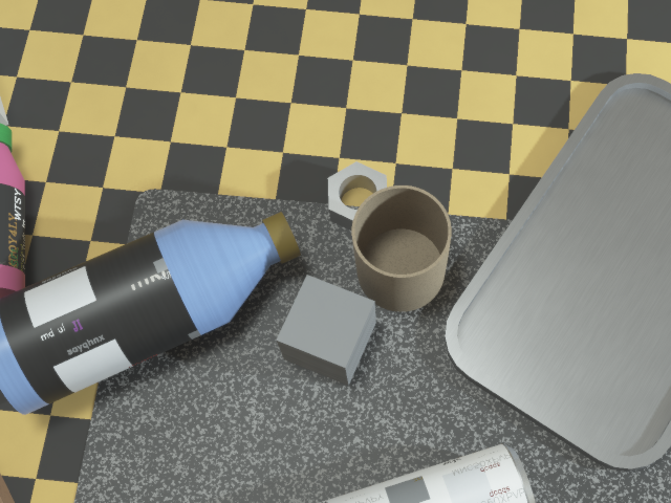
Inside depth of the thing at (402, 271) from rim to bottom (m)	0.063
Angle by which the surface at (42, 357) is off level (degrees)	35
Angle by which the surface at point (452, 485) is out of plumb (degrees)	68
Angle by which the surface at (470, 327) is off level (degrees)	0
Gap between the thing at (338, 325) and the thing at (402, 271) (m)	0.010
